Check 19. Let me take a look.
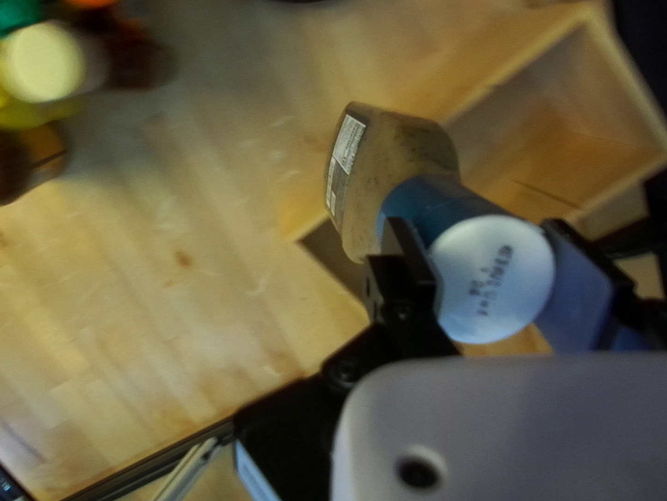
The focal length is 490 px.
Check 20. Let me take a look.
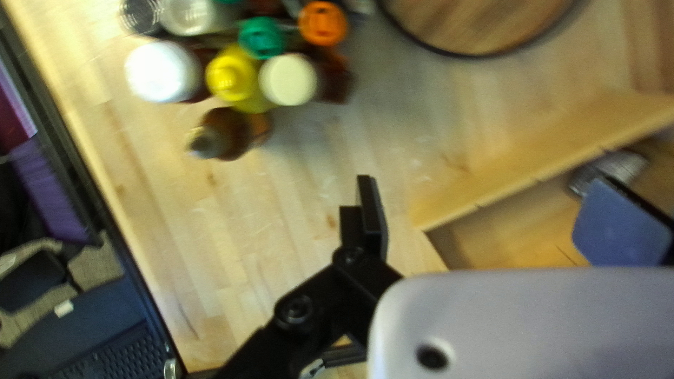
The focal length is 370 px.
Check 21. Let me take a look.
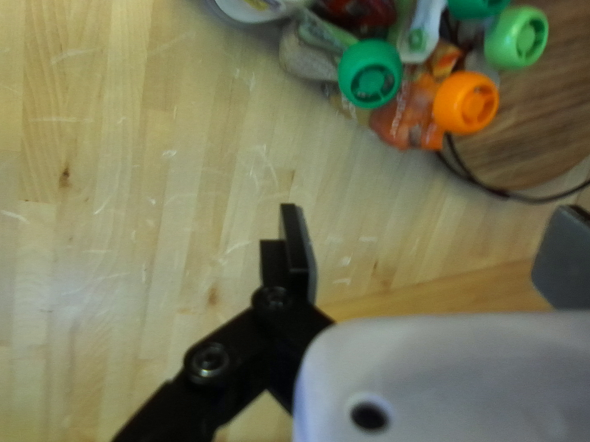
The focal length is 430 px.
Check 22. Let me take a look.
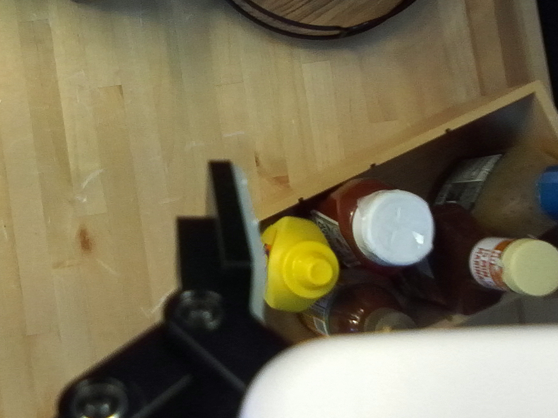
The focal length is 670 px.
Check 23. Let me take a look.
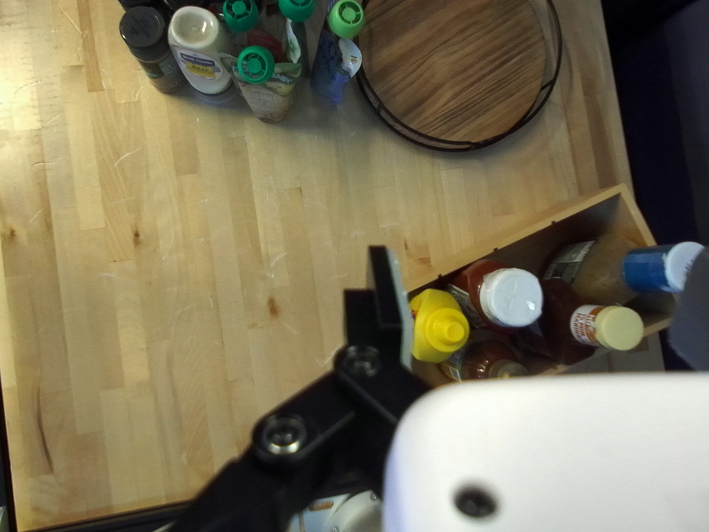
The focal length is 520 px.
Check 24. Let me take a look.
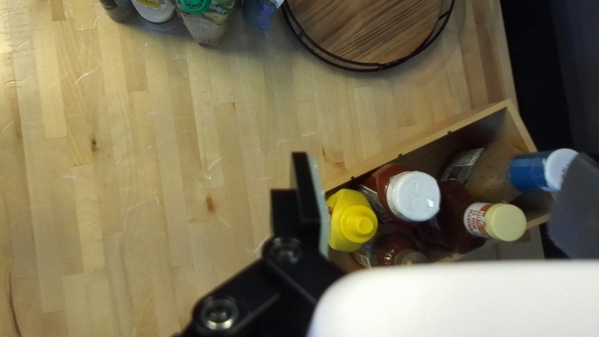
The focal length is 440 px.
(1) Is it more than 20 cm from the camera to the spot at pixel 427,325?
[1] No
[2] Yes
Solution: [1]
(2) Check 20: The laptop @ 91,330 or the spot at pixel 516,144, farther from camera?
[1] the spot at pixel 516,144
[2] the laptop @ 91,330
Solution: [2]
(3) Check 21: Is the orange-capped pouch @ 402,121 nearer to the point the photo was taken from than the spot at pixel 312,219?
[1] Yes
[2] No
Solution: [1]
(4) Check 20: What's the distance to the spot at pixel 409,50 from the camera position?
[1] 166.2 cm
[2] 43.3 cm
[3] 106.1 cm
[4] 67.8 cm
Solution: [2]
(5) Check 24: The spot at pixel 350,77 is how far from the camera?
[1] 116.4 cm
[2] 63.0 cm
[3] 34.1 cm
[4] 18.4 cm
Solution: [2]
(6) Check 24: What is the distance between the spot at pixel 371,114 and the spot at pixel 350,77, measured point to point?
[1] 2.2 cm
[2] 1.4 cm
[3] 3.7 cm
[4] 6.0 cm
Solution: [4]
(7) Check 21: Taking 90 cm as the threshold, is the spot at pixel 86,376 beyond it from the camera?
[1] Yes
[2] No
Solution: [2]
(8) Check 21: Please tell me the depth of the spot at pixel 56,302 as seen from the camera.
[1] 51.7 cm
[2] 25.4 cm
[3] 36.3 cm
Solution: [3]
